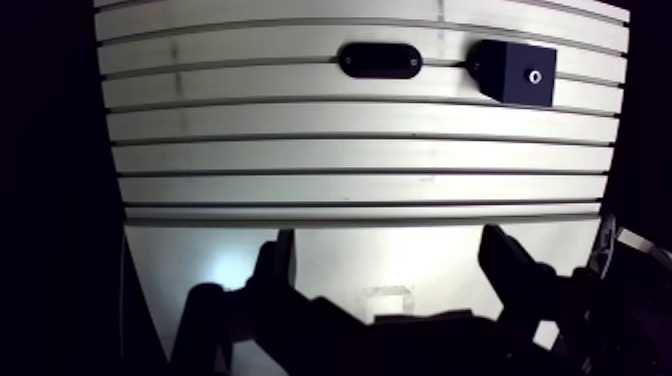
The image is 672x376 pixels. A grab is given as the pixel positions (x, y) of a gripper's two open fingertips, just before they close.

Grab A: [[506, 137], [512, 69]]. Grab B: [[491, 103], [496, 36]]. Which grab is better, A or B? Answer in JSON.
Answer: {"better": "B", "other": "finger_hits_object"}

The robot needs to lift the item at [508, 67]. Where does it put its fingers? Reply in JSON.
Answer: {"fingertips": [[511, 107], [517, 37]]}

